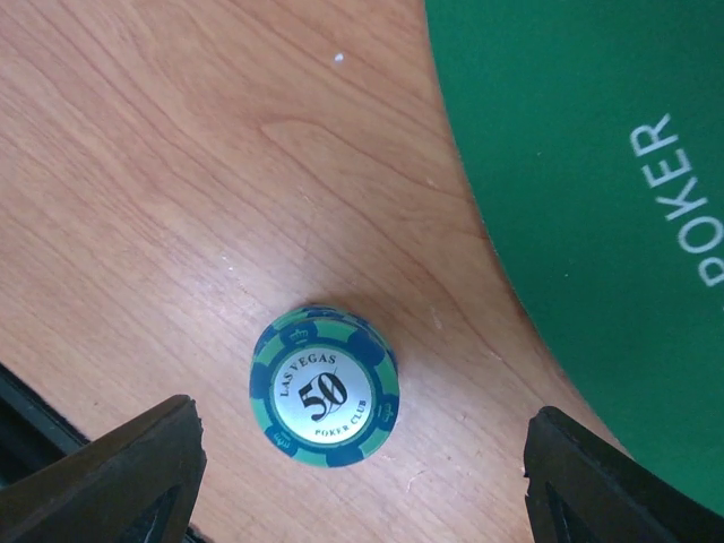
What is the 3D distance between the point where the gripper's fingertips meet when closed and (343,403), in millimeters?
20

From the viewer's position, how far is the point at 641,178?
0.117 m

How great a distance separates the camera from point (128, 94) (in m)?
0.139

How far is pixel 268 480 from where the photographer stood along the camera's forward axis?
0.487 feet

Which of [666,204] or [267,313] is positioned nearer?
[666,204]

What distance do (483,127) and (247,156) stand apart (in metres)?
0.070

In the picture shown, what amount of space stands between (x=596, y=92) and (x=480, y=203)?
0.041 meters

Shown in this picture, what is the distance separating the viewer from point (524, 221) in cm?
12.4

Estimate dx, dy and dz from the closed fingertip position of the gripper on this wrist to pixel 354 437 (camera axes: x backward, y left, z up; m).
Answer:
(-0.020, 0.003, -0.009)

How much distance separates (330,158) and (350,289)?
0.039 meters

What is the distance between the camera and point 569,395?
5.09 inches

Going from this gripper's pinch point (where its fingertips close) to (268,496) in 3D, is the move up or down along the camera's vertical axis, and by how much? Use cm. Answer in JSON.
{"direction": "down", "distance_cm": 4.2}

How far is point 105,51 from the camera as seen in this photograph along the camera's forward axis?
13.8cm

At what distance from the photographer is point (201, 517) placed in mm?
154

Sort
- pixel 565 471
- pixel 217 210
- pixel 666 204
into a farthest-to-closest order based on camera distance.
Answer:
1. pixel 217 210
2. pixel 666 204
3. pixel 565 471

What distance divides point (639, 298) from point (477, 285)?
44mm

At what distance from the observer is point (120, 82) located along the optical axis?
13.9 centimetres

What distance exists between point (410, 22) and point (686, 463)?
0.148m

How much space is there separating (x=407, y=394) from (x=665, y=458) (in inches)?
2.97

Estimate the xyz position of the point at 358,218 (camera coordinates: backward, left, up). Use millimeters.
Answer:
(-132, 1, 15)

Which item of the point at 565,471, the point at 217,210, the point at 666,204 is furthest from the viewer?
the point at 217,210

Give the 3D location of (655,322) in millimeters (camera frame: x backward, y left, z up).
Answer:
(-122, -81, -14)

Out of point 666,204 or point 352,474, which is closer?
point 666,204

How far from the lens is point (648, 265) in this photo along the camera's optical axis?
120mm

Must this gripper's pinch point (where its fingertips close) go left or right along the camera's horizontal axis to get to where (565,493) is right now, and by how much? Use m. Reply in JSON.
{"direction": "right", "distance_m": 0.034}

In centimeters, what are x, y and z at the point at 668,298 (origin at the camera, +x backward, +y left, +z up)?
(-12.0, -8.4, -0.8)
